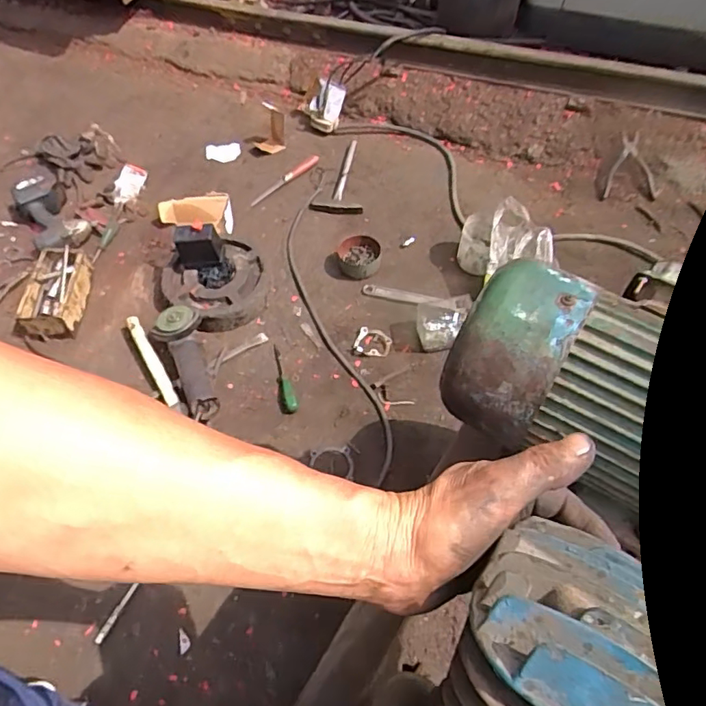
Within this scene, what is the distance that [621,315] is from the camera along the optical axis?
46.5cm

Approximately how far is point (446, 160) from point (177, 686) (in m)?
1.42

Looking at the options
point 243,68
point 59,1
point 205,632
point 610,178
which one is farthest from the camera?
point 59,1

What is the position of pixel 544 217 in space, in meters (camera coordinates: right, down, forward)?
(0.519, -0.365, 1.466)

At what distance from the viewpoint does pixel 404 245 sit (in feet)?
4.49

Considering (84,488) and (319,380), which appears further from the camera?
(319,380)

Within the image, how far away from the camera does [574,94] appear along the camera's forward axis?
1.56 m

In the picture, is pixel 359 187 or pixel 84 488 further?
pixel 359 187

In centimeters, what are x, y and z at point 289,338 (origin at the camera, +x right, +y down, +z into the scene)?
(-14.5, -3.2, 123.2)

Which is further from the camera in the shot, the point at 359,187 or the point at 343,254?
the point at 359,187

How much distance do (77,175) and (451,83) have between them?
1.10 meters

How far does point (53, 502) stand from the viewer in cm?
22.9

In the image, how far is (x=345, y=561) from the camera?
27.0 centimetres

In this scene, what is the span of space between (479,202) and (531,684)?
4.822 feet

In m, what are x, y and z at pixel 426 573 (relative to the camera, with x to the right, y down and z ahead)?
(0.037, 0.111, 0.272)

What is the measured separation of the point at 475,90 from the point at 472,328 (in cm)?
133.9

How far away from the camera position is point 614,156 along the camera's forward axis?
1517 mm

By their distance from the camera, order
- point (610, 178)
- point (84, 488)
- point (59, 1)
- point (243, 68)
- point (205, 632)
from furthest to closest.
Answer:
point (59, 1) → point (243, 68) → point (610, 178) → point (205, 632) → point (84, 488)

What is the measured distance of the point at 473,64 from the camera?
62.33 inches

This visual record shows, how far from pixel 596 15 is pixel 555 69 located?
1.662ft

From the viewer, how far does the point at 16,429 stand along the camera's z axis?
0.745 feet

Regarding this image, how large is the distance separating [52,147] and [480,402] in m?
1.55

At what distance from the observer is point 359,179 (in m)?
1.51
